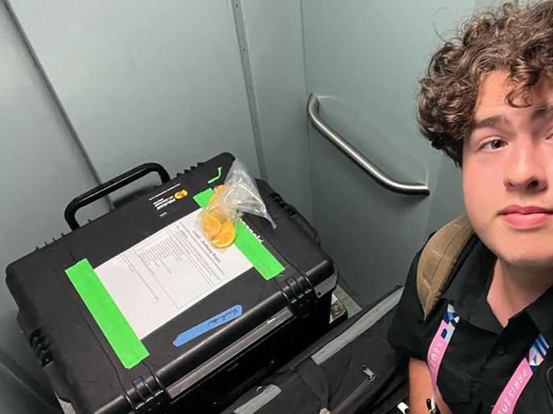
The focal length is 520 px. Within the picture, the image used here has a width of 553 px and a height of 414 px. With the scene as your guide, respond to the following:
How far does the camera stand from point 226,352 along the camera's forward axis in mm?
840

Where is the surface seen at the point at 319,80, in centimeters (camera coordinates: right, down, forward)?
(10, -30, 124)

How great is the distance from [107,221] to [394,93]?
592 mm

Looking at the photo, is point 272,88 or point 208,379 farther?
point 272,88

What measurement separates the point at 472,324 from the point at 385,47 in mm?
535

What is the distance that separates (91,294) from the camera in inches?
34.9

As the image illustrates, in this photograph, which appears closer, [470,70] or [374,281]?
[470,70]

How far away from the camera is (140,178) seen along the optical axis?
3.78 ft

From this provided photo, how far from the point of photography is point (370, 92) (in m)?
1.07

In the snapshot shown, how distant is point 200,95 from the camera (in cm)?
117

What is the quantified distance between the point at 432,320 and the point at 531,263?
29 centimetres

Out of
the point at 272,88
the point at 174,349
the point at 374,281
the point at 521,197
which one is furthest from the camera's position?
the point at 374,281

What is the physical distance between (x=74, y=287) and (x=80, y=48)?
1.36ft

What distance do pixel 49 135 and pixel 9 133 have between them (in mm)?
70

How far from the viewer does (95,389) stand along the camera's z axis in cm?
78

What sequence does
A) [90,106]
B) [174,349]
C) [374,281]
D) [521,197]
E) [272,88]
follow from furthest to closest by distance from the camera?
[374,281]
[272,88]
[90,106]
[174,349]
[521,197]

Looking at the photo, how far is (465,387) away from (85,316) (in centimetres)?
60

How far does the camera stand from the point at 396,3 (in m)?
0.89

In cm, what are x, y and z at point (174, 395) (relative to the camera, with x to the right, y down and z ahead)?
(-16, 29, 81)

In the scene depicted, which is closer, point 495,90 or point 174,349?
point 495,90

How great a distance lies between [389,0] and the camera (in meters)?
0.90

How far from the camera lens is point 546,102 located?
51 cm

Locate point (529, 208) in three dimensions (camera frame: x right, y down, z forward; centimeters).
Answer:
(26, 0, 51)
